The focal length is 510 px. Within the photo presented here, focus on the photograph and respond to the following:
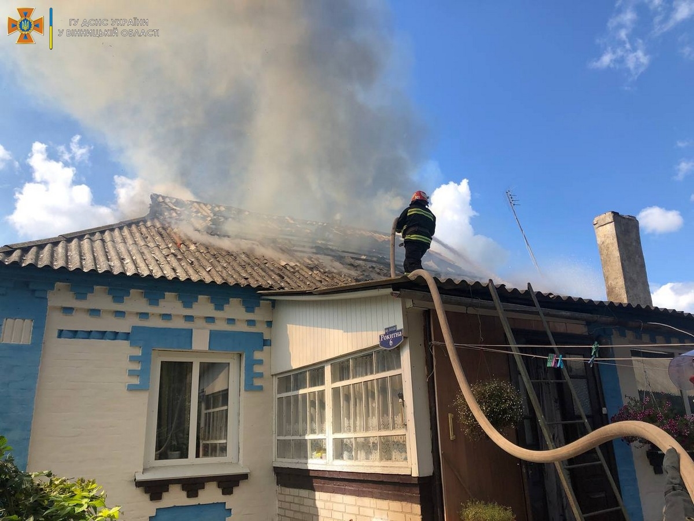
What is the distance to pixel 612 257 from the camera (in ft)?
31.4

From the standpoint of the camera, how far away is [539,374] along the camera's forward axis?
652cm

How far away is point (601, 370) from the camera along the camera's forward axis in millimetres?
6945

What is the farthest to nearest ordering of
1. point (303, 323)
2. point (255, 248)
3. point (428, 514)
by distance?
point (255, 248) > point (303, 323) > point (428, 514)

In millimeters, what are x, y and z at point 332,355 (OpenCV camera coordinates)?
(-183, 1223, 6645)

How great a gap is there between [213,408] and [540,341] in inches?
196

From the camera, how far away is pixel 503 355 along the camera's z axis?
239 inches

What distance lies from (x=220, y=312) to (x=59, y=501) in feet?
16.1

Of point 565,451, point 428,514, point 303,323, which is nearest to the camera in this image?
point 565,451

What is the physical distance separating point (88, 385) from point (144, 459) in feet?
4.34

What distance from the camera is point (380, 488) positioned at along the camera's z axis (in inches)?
222

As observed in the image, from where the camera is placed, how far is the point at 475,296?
578 centimetres

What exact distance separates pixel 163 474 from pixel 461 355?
4.53 meters

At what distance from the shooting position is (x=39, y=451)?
6602 millimetres

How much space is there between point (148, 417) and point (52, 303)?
208 centimetres

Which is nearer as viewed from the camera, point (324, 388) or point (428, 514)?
point (428, 514)

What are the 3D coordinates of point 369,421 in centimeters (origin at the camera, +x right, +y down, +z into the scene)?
(26, 186, 594)

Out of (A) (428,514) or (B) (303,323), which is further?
(B) (303,323)

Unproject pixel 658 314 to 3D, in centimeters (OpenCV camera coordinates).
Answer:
(450, 78, 743)

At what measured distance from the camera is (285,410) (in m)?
7.91

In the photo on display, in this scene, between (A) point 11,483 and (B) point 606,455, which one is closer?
(A) point 11,483

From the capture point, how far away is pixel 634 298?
9.39 meters

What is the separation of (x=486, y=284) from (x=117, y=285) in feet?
16.9
